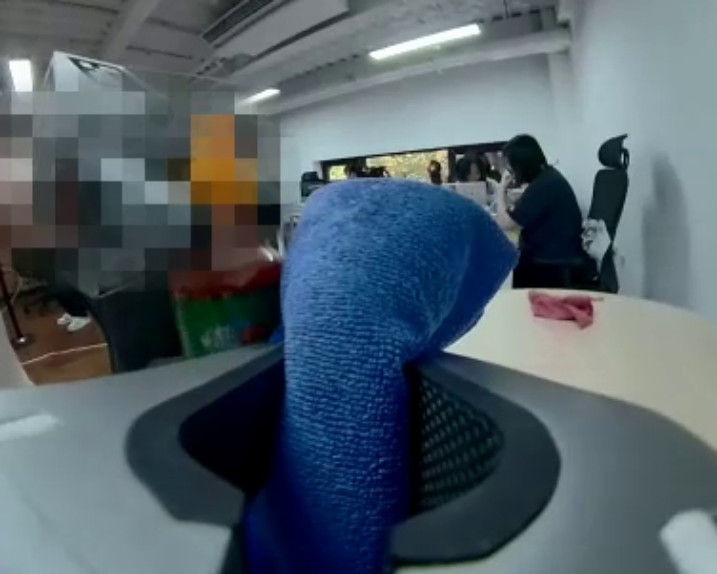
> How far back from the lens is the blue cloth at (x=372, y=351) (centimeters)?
Roughly 8.5 centimeters.
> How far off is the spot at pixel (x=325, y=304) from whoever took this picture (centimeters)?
Estimated at 8.4 centimeters.
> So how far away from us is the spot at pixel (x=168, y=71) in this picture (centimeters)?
260.6 centimeters.
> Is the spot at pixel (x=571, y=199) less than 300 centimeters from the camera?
yes
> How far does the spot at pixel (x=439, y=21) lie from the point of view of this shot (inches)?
Roughly 97.6 inches from the viewpoint.
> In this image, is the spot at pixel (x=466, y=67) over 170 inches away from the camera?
no
